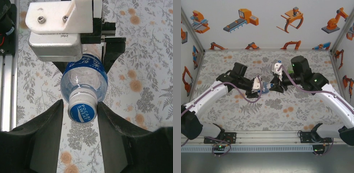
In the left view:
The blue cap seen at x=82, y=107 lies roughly 0.5 in from the fingertips.
